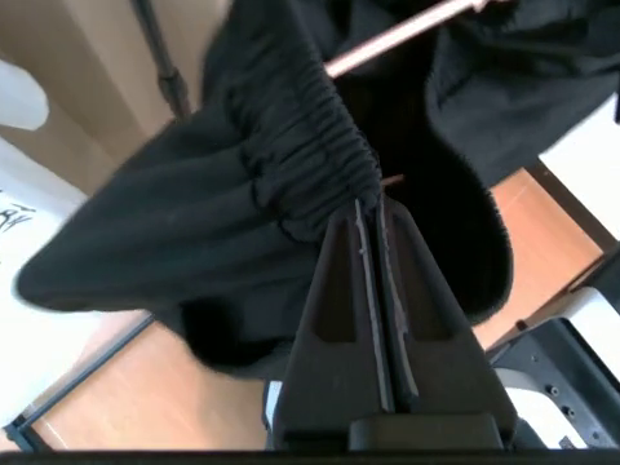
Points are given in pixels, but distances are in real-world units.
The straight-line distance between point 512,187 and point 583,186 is 0.24 m.
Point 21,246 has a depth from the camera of 0.70 m.
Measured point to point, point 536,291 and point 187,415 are 1.21 m apart.
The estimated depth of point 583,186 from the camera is 1.43 m.
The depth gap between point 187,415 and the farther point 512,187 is 0.31 m.
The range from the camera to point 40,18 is 0.61 m.
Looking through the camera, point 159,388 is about 1.23 m away.
